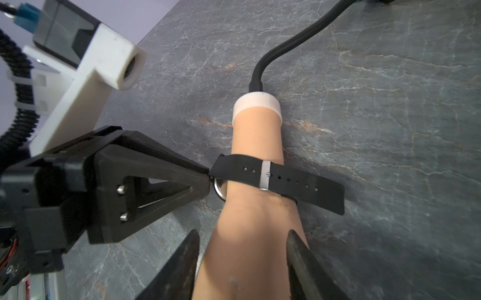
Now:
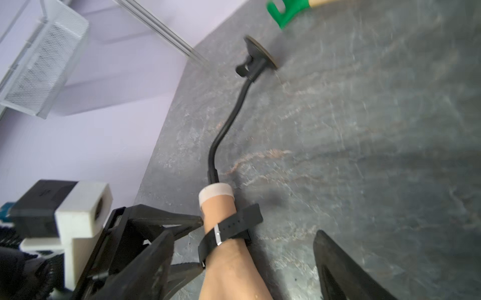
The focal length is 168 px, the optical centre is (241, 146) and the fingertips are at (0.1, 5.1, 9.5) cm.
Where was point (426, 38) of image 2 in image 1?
out of view
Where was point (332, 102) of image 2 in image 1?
[408, 95]
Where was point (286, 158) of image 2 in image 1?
[322, 138]
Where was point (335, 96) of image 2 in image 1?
[415, 90]
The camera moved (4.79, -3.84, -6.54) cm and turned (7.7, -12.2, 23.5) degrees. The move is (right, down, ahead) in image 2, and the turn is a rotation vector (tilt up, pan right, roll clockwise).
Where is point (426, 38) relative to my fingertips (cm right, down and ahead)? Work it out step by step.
In image 1: out of view, so can't triangulate
Estimated depth ≈ 14.7 cm
Right of the camera ≈ 16.2 cm
Down from the camera ≈ -8.8 cm
From the fingertips = (right, down, depth) - fingertips = (16.2, -8.8, 14.7) - (0.1, 5.1, 9.5) = (16.1, -13.9, 5.2) cm
Between the fingers? no
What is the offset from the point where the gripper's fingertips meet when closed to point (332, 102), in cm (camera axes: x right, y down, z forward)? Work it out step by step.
In image 1: (408, 95)
Lens distortion: small
Corrected for the turn = (408, 95) rotated by (-7.7, 12.2, -23.5) degrees = (441, 28)
Disparity in x = 441 - 332 = 109 px
Pixels from centre = 441 - 241 = 200 px
Depth = (focal length × move right - pixels from centre × move ahead) / disparity = (168 × 4.79 - 200 × (-6.54)) / 109 = (804.72 - (-1308)) / 109 = 2112.72 / 109 = 19.4 cm
Right of the camera ≈ 10.4 cm
Down from the camera ≈ -4.7 cm
From the fingertips = (right, down, depth) - fingertips = (10.4, -4.7, 19.4) - (0.1, 5.1, 9.5) = (10.3, -9.8, 9.9) cm
Between the fingers? no
